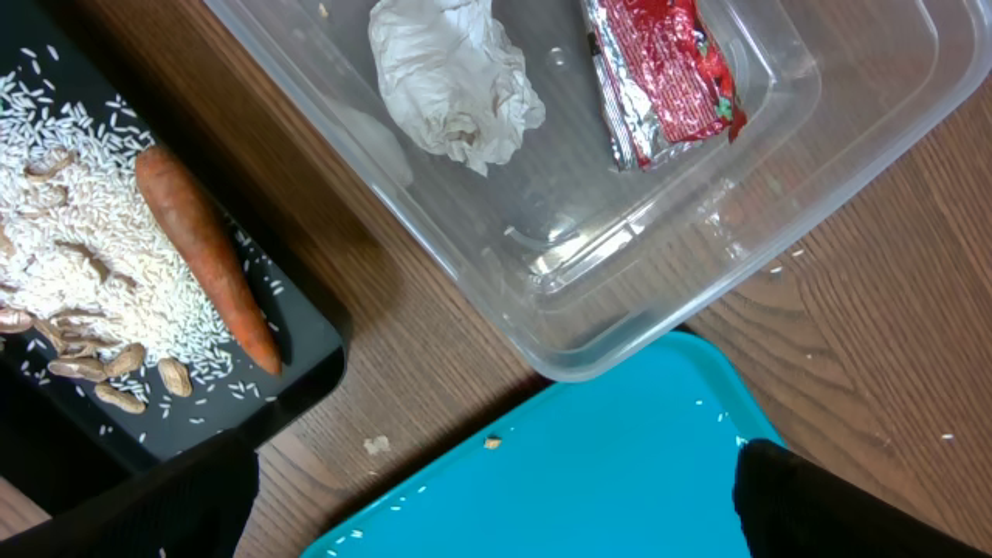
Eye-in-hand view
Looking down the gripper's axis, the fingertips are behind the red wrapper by seventeen centimetres.
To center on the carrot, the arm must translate left.
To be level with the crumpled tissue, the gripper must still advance sixteen centimetres.
